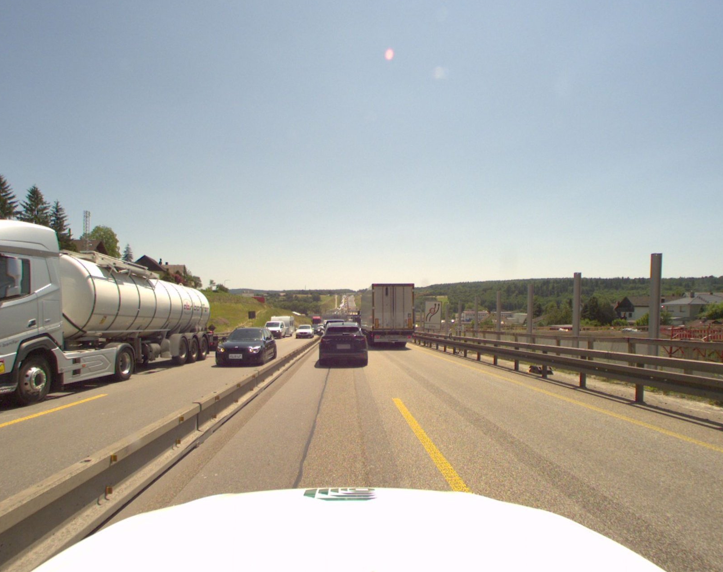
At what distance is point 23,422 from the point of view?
6438mm

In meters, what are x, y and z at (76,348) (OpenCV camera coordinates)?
(-6.51, 1.39, 9.47)

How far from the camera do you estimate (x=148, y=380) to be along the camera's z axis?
38.6 feet

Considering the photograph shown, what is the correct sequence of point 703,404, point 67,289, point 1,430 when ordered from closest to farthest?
point 1,430 → point 703,404 → point 67,289

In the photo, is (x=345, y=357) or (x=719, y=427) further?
(x=345, y=357)

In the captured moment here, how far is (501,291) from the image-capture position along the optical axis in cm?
3046

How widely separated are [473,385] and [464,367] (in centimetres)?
463

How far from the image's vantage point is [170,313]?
15566 millimetres

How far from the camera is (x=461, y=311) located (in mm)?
40384

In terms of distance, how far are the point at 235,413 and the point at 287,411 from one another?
0.89 metres

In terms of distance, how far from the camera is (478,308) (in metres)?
35.4

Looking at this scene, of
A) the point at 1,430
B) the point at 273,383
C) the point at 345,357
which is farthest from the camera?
the point at 345,357

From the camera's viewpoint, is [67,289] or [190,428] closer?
[190,428]

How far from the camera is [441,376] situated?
41.5 feet

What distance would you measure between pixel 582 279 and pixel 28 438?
20839 mm

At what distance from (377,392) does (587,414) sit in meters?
3.98

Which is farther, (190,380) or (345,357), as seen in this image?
(345,357)

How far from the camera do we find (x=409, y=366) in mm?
15649

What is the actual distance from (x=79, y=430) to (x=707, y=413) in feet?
32.7

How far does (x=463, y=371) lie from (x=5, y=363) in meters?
11.9

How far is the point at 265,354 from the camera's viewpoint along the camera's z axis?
16.6 meters

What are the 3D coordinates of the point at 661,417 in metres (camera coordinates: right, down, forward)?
(4.76, 2.09, 7.15)

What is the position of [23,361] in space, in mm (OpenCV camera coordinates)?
(-6488, 1414, 7865)
